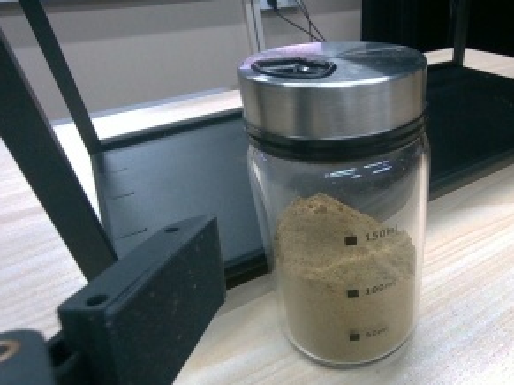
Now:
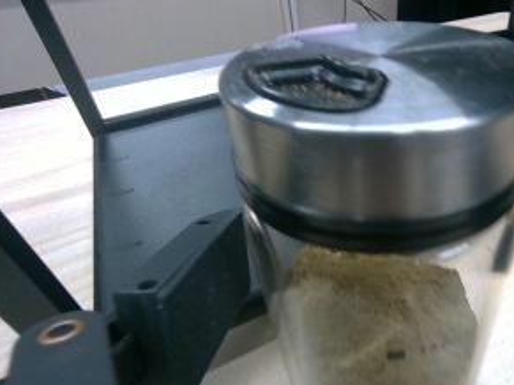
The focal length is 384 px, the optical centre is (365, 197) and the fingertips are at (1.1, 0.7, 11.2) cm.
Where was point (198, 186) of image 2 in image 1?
[191, 188]
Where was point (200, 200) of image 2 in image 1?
[193, 198]
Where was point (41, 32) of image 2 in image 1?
[51, 64]
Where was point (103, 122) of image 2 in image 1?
[99, 142]
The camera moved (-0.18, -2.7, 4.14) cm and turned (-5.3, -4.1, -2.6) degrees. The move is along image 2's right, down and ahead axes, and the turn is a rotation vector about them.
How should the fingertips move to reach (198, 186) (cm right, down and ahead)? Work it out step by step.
In image 1: (191, 188)
Lens distortion: small
With the camera's turn undone = (191, 188) rotated by (5.3, 4.1, 2.6) degrees = (223, 146)
Shift in y = 146 - 186 = -40 px
Pixels from centre = 146 - 197 = -51 px
Depth = (focal length × move down - pixels from centre × move ahead) / shift = (384 × (-2.7) - (-51) × 4.14) / (-40) = (-1036.8 - (-211.14)) / (-40) = -825.66 / (-40) = 20.6 cm
Right of the camera = (x - centre x) × depth / focal length = (198 - 365) × 20.6 / 384 = -9.0 cm
Down from the camera = (y - centre y) × depth / focal length = (186 - 197) × 20.6 / 384 = -0.6 cm
Offset = (right, down, depth) - fingertips = (-9.0, -0.6, 20.6) - (1.1, 0.7, 11.2) = (-10.1, -1.3, 9.4) cm
If I closed now, would that point be between the fingertips? no
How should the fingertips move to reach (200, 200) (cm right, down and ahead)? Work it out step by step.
In image 1: (193, 198)
Lens distortion: small
With the camera's turn undone = (193, 198) rotated by (5.3, 4.1, 2.6) degrees = (225, 156)
Shift in y = 156 - 200 = -44 px
Pixels from centre = 156 - 197 = -41 px
Depth = (focal length × move down - pixels from centre × move ahead) / shift = (384 × (-2.7) - (-41) × 4.14) / (-44) = (-1036.8 - (-169.74)) / (-44) = -867.06 / (-44) = 19.7 cm
Right of the camera = (x - centre x) × depth / focal length = (200 - 365) × 19.7 / 384 = -8.5 cm
Down from the camera = (y - centre y) × depth / focal length = (200 - 197) × 19.7 / 384 = 0.2 cm
Offset = (right, down, depth) - fingertips = (-8.5, 0.2, 19.7) - (1.1, 0.7, 11.2) = (-9.6, -0.5, 8.5) cm
If I closed now, would that point be between the fingertips? no
